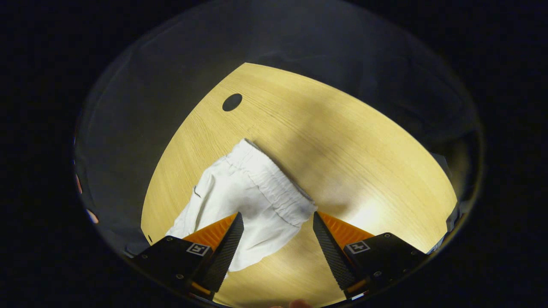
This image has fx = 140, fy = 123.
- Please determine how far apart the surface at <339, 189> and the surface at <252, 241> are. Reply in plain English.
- It comes to 149 mm.
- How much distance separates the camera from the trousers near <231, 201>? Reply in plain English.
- The camera is 192 mm from the trousers near <231, 201>.
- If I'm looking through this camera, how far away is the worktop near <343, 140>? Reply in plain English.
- It's about 174 mm away.
